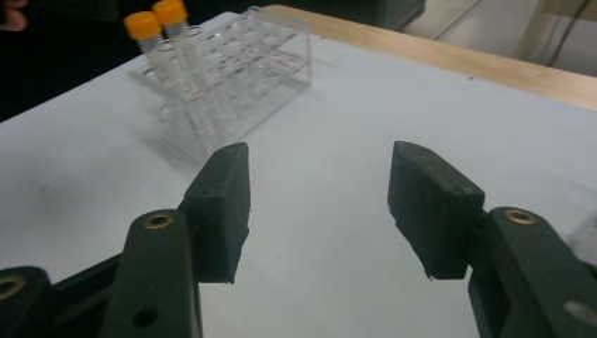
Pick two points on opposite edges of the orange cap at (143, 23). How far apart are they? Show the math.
Actual size ≈ 2.1 cm
Edge pixels: (128, 30), (157, 19)
Size in the image = √((157 - 128)² + (30 - 19)²) = 31 px
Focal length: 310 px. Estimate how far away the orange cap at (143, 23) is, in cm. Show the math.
Depth = focal length × actual size / size in the image = 310 × 2.1 / 31 = 21.0 cm
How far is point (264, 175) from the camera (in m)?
0.265
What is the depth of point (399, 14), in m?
1.580
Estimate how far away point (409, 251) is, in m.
0.207
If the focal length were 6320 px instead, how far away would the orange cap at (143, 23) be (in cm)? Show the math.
Depth = focal length × actual size / size in the image = 6320 × 2.1 / 31 = 428.1 cm
